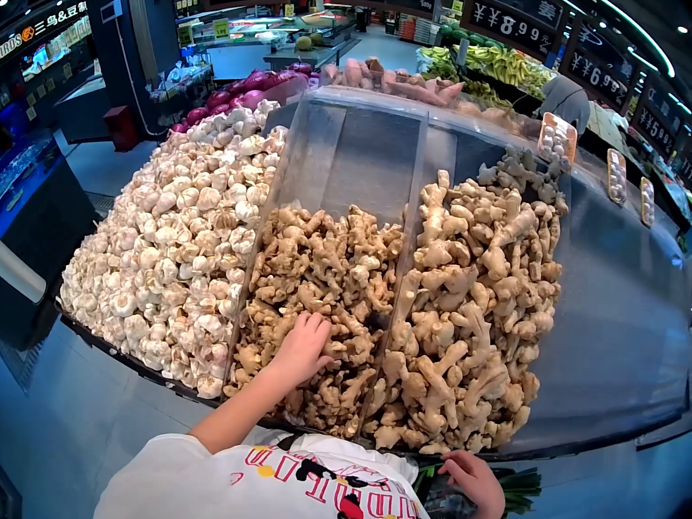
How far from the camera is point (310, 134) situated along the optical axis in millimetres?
646

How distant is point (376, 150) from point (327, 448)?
65.2 cm

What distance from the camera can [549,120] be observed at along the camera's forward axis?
0.64 meters

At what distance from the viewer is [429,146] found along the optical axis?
63.6 centimetres

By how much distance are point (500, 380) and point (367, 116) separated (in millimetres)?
667

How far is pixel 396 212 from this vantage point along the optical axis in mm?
636

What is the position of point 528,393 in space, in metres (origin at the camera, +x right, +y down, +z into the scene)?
(0.411, 0.291, 0.484)

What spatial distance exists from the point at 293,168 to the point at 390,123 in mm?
266

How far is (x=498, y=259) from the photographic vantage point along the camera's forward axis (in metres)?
0.52

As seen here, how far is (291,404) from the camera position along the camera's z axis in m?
0.52

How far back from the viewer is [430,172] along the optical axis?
0.62m

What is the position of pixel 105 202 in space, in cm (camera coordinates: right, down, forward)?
(-234.2, -58.5, 200.7)

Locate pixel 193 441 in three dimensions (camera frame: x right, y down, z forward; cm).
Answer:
(-22.1, 27.1, 31.3)

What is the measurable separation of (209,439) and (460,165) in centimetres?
77.4

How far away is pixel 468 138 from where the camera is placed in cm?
63.3

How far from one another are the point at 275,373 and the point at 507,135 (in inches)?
32.47

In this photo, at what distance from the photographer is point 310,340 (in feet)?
1.50

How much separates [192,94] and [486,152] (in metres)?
3.28
